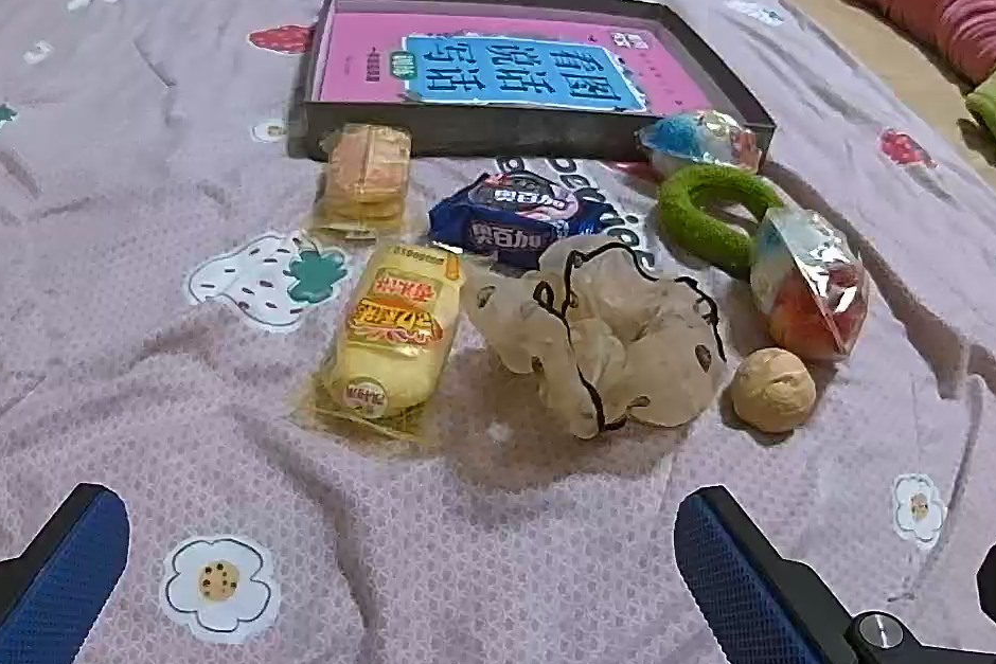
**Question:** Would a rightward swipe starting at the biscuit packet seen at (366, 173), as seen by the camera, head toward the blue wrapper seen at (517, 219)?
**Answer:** Yes

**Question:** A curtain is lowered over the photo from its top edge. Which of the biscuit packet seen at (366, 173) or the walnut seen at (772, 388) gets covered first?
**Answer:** The biscuit packet

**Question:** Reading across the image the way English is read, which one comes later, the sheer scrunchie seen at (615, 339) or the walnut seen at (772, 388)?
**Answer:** The walnut

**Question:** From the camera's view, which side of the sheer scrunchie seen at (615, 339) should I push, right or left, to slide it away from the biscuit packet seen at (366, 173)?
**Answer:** Left

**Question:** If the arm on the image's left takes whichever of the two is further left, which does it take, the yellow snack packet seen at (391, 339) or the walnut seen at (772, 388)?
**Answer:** The yellow snack packet

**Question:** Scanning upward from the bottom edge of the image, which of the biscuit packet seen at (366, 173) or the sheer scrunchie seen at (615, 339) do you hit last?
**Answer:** The biscuit packet

